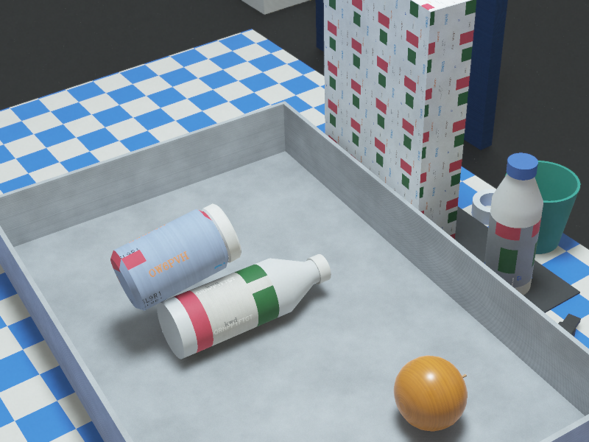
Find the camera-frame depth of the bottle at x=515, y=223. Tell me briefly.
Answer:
Close to 39.2 inches.
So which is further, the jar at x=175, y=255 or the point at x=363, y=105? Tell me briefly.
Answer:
The point at x=363, y=105, it's more distant.
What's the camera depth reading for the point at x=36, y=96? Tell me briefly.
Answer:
That's 108.2 inches.
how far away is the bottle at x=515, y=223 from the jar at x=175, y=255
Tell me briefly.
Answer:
About 13.6 inches apart.
